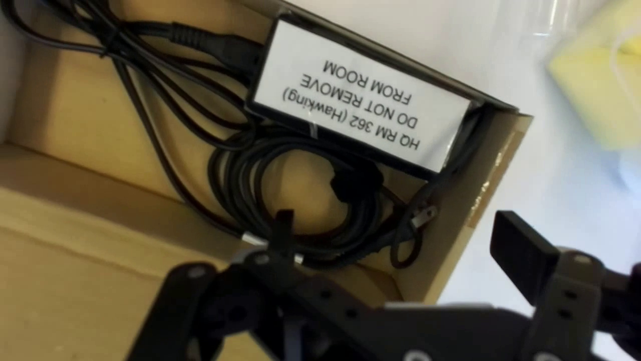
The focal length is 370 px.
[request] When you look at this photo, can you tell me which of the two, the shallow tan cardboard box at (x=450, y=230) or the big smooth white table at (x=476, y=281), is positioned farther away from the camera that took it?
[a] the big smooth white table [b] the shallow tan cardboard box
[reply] a
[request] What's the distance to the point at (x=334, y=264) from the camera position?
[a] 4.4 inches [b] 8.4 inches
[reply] b
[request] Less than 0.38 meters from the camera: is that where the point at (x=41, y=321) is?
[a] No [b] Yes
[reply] b
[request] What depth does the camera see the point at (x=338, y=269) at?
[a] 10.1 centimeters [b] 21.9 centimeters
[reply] b
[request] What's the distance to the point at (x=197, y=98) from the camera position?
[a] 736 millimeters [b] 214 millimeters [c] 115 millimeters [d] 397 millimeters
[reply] b
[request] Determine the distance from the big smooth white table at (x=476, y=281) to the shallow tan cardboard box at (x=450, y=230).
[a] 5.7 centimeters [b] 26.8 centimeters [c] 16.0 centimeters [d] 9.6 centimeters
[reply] d
